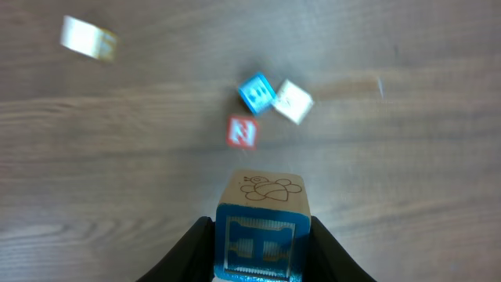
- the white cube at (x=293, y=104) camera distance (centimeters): 25.6
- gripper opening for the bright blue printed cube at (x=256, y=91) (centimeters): 3.0
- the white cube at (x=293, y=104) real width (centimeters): 3.6
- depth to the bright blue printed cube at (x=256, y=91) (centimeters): 25.7
